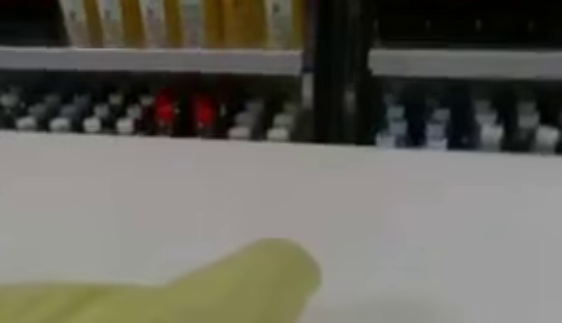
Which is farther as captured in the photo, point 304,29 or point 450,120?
point 450,120

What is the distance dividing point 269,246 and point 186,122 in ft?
2.633

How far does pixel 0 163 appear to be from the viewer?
55.3 centimetres

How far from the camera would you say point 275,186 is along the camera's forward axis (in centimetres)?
50.8

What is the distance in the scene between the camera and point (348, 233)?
44.7 cm

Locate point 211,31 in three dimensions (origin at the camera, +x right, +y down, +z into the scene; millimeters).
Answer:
(-118, -212, 1084)

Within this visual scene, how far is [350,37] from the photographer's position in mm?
952

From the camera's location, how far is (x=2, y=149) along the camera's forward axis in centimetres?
57.7

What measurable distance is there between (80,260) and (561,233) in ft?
1.059

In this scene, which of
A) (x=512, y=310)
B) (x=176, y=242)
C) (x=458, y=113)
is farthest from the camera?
(x=458, y=113)

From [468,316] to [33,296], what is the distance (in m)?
0.259

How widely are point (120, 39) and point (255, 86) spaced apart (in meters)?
0.291

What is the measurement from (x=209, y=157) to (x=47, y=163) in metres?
0.144

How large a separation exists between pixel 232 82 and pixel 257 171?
0.755 metres

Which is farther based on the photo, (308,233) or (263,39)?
(263,39)

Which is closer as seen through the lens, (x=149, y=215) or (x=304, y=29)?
(x=149, y=215)

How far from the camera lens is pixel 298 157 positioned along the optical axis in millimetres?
551

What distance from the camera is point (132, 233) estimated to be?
1.477 ft

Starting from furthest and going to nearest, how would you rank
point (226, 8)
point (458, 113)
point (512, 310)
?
1. point (458, 113)
2. point (226, 8)
3. point (512, 310)

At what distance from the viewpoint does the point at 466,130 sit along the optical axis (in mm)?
1138

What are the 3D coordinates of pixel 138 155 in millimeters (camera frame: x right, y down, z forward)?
(-127, -5, 558)

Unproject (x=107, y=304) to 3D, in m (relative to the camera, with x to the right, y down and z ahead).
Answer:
(-0.103, 0.085, 0.366)

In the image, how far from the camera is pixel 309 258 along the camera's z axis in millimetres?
415
